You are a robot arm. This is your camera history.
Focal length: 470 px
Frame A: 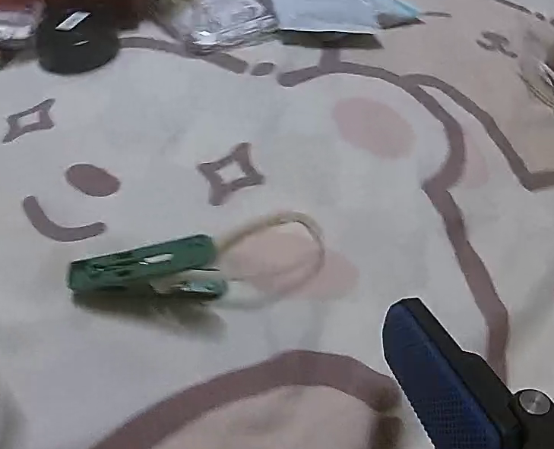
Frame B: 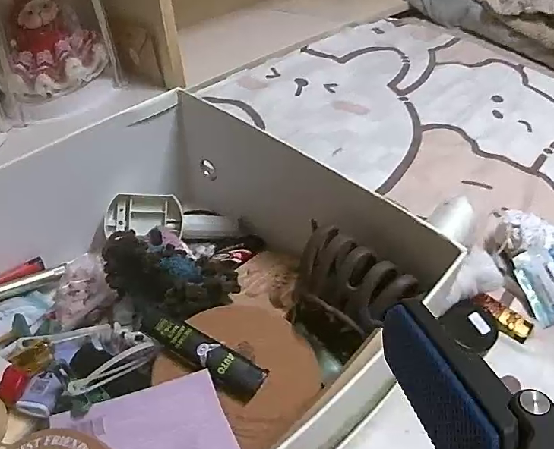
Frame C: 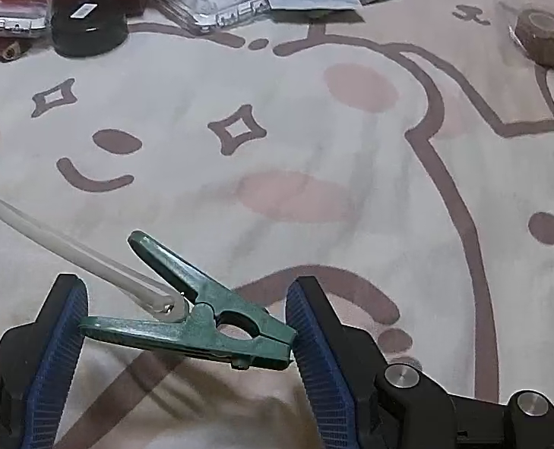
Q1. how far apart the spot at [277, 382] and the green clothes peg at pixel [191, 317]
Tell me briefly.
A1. Just about 5.1 centimeters.

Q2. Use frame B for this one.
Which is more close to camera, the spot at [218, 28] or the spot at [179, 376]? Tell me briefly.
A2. The spot at [179, 376] sits closer.

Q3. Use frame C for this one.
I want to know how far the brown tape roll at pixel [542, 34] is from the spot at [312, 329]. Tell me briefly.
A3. About 31.2 centimeters apart.

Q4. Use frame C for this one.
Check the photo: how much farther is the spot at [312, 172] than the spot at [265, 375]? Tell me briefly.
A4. 5.9 centimeters more distance.

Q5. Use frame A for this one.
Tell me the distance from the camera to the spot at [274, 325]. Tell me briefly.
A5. About 15.3 centimeters.

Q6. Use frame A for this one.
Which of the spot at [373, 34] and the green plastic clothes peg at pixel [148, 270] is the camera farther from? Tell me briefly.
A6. Looks like the spot at [373, 34].

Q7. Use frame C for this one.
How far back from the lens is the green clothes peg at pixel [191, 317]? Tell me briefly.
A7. Roughly 11.1 centimeters from the viewpoint.

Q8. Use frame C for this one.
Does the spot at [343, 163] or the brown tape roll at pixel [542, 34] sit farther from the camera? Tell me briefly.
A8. That's the brown tape roll at pixel [542, 34].

